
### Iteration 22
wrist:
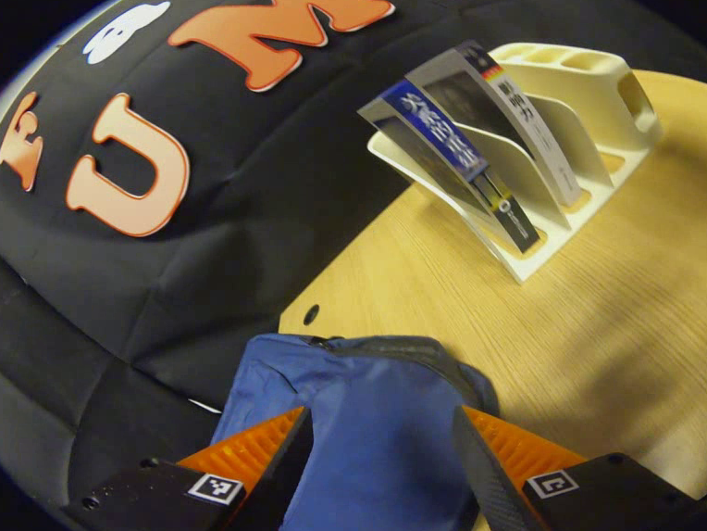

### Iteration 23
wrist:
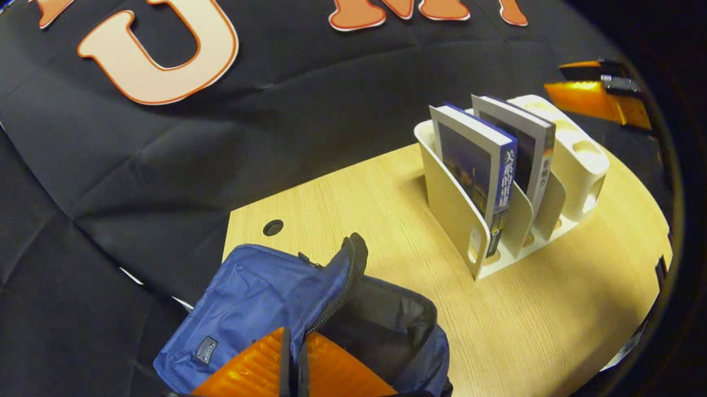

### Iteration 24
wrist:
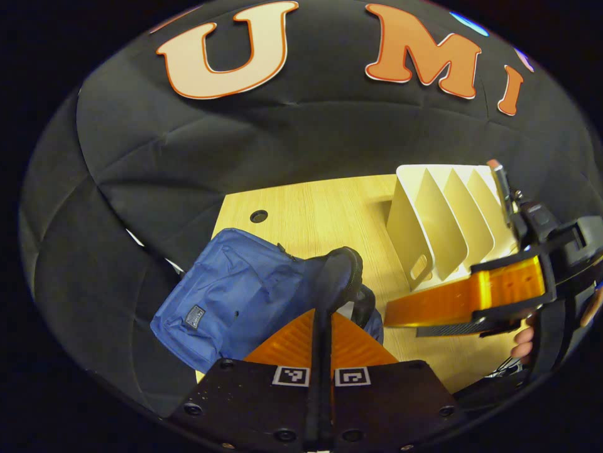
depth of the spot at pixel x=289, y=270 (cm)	38.5
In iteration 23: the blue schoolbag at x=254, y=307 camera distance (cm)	34.4
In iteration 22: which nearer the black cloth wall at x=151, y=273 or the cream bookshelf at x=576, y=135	cream bookshelf
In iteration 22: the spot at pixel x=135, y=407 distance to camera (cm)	53.9
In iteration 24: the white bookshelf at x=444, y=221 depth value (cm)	36.6
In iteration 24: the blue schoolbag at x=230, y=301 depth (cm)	32.8
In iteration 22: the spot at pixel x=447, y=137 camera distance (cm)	23.6
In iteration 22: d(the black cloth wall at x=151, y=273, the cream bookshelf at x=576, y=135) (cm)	87.0
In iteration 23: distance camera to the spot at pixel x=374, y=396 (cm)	7.2
